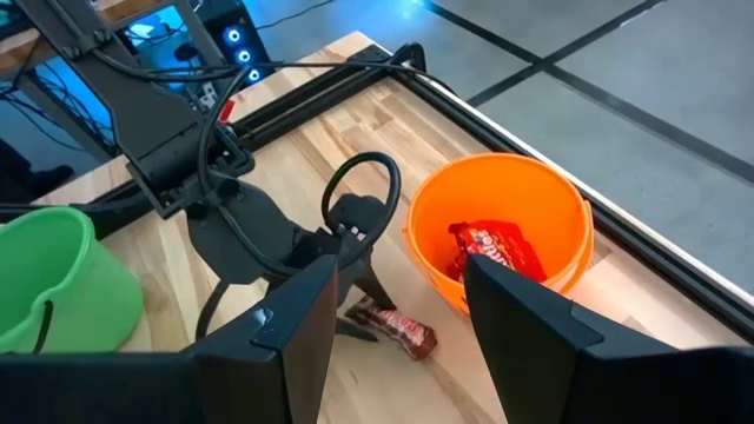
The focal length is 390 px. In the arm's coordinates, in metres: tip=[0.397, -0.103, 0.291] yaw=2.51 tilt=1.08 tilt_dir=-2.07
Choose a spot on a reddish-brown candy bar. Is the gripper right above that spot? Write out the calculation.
Reddish-brown candy bar: at (398, 328)
Going straight down, the gripper lands: below the image
Offset right in the image ≈ -0.053 m
Offset up in the image ≈ 0.101 m
Image right, in the arm's axes = (cos(yaw), sin(yaw)) = (cos(2.51), sin(2.51)) = (-0.807, 0.590)
Image up, in the arm's axes = (-sin(yaw), cos(yaw)) = (-0.590, -0.807)
Move = offset right · image right + offset up · image up = -0.053 · (-0.807, 0.590) + 0.101 · (-0.590, -0.807) = (-0.017, -0.113) m
Target = tip + move = (0.397, -0.103) + (-0.017, -0.113) = (0.380, -0.216) m
Length of the move = √((-0.017)² + (-0.113)²) = 0.114 m
Lined up (within 0.02 m)? 0.114 ≥ 0.02, so no
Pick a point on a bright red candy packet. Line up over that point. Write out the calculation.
Bright red candy packet: at (493, 239)
Going straight down, the gripper lands: below the image
Offset right in the image ≈ 0.050 m
Offset up in the image ≈ 0.172 m
Image right, in the arm's axes = (cos(yaw), sin(yaw)) = (cos(2.51), sin(2.51)) = (-0.807, 0.590)
Image up, in the arm's axes = (-sin(yaw), cos(yaw)) = (-0.590, -0.807)
Move = offset right · image right + offset up · image up = 0.050 · (-0.807, 0.590) + 0.172 · (-0.590, -0.807) = (-0.142, -0.109) m
Target = tip + move = (0.397, -0.103) + (-0.142, -0.109) = (0.255, -0.212) m
Length of the move = √((-0.142)² + (-0.109)²) = 0.179 m
Already lined up (within 0.02 m)? 0.179 ≥ 0.02, so no
